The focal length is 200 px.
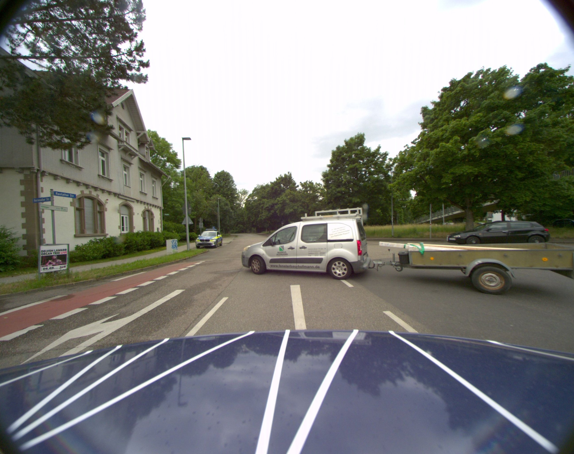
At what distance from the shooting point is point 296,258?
5912mm

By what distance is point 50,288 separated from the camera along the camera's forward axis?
626 cm

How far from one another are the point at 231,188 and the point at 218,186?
402cm

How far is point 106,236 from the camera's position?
14764 mm

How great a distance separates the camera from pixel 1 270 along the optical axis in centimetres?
799

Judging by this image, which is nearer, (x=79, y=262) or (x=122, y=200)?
(x=79, y=262)

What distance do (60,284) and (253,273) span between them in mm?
6271

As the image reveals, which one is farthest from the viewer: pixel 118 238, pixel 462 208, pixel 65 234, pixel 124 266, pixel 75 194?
pixel 462 208

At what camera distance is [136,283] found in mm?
6787

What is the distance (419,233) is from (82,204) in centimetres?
2790

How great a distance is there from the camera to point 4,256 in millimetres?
7905

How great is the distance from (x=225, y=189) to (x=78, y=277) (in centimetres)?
5558

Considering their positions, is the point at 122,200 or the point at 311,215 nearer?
the point at 122,200

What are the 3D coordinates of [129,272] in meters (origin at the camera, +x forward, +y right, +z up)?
(8.29, -6.54, -1.79)

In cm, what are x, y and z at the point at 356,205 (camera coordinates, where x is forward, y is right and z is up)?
(2274, 777, 263)

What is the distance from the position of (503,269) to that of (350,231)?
3026 millimetres

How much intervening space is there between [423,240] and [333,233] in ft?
56.4

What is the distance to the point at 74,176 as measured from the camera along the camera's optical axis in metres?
12.1

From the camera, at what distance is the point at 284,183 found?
4355cm

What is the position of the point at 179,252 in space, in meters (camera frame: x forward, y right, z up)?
(15.84, -8.50, -1.85)

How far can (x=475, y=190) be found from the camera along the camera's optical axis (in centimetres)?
1594

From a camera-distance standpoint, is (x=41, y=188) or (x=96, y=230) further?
(x=96, y=230)

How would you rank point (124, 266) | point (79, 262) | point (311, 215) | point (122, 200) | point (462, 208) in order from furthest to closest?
point (311, 215), point (462, 208), point (122, 200), point (79, 262), point (124, 266)
